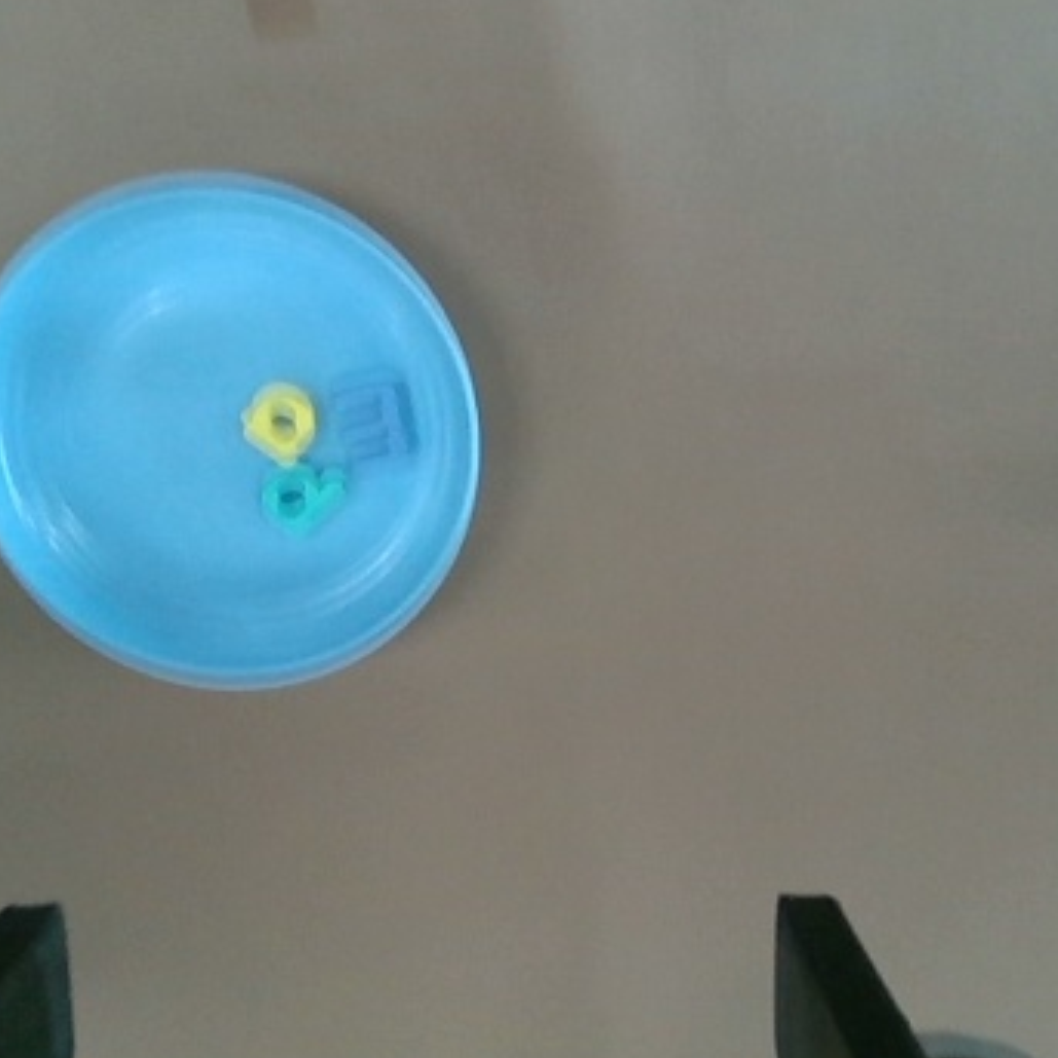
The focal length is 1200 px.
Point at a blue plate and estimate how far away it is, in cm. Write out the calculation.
Pixel: (202, 562)
Endpoints: (219, 177), (219, 686)
Apparent size = 686 − 177 = 509 px
True size ≈ 20.1 cm
Distance from the camera = focal length × true size / apparent size = 1200 × 20.1 / 509 = 47.4 cm
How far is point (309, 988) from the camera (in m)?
0.552
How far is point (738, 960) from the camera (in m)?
0.549
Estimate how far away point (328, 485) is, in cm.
47.6
